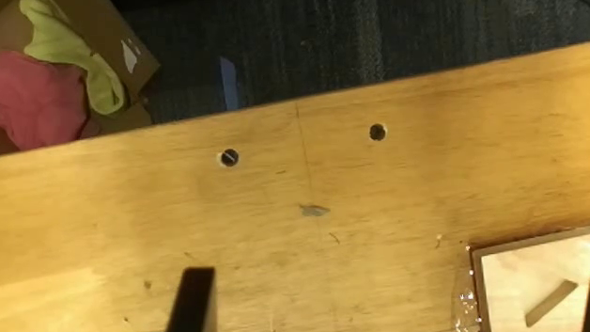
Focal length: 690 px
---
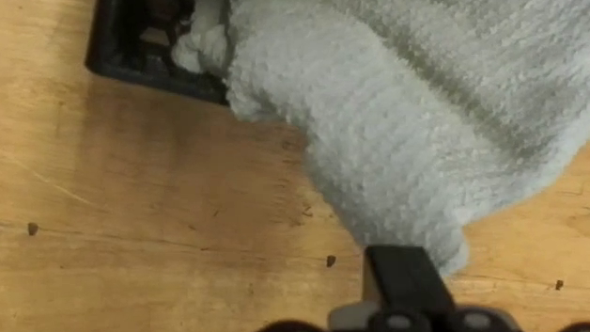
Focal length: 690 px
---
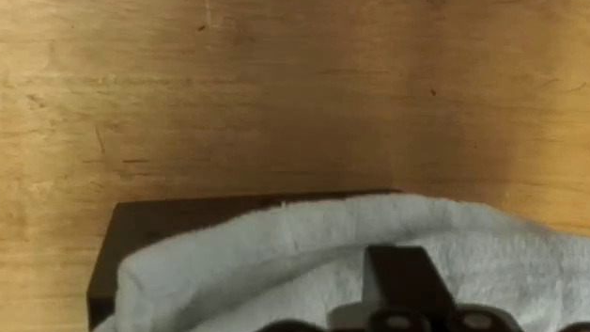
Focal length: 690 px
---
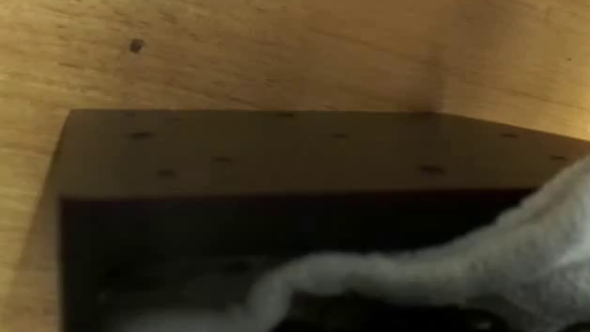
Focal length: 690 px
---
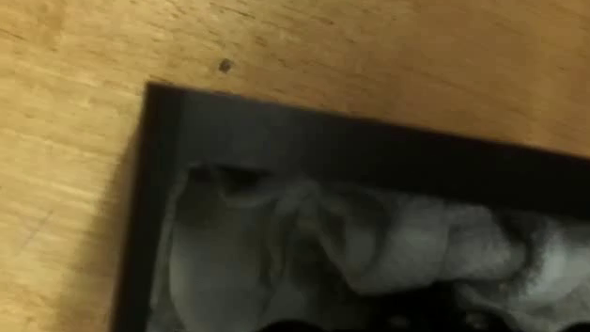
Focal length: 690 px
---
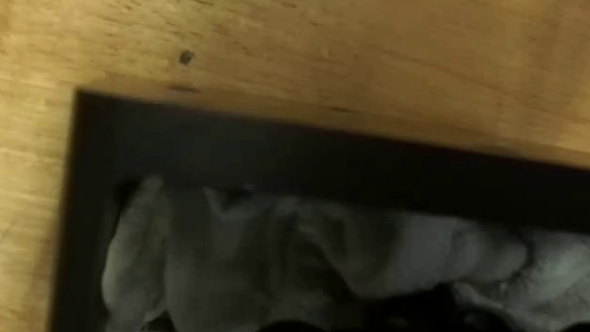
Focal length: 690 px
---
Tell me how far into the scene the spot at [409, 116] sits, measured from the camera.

It's roughly 23.8 centimeters from the lens.

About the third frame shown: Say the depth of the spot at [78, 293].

About 31.8 centimeters from the camera.

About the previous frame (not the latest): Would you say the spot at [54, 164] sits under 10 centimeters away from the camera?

nope

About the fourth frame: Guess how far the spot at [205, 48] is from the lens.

Its depth is about 23.1 centimeters.

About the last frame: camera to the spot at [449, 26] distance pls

I'd say 23.7 centimeters.

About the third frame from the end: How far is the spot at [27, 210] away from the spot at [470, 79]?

I get 16.4 centimeters.

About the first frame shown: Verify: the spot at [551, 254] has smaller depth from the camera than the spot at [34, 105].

yep

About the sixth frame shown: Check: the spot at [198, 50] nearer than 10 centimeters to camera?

nope

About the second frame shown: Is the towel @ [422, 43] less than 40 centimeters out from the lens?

yep

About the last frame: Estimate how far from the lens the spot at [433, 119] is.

Somewhere near 24.1 centimeters.

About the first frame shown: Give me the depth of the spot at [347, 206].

The camera is 37.4 centimeters from the spot at [347, 206].

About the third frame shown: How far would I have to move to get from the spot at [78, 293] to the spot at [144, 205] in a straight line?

That's roughly 5.4 centimeters.

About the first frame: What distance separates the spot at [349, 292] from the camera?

It's 37.8 centimeters away.

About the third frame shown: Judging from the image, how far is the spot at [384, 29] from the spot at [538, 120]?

It's about 9.2 centimeters.

